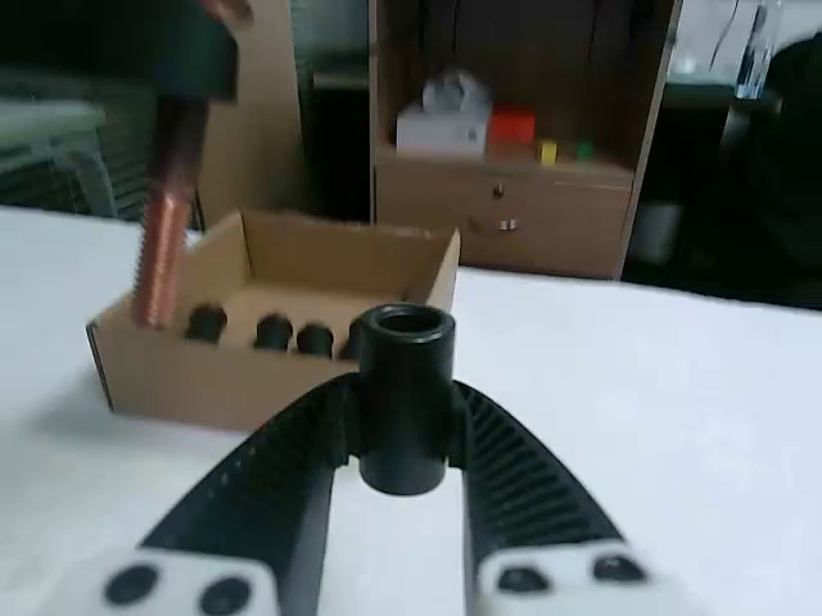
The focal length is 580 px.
Question: Give me a length estimate for the black sleeve at pixel (405, 386). Report lengths in cm. Use a full sentence.
Answer: Tip to tip, the black sleeve at pixel (405, 386) measures about 4.3 centimetres.

Question: Edge to edge, how wide is the black sleeve at pixel (405, 386) (cm)? Use a full sentence.
Answer: A grasp on the black sleeve at pixel (405, 386) requires a jaw opening of about 2.0 centimetres.

Question: Could you estimate how far the black sleeve at pixel (405, 386) is from the camera (cm)? Use a full sentence.
Answer: Seen from the camera, the black sleeve at pixel (405, 386) lies at a depth of 11.9 centimetres.

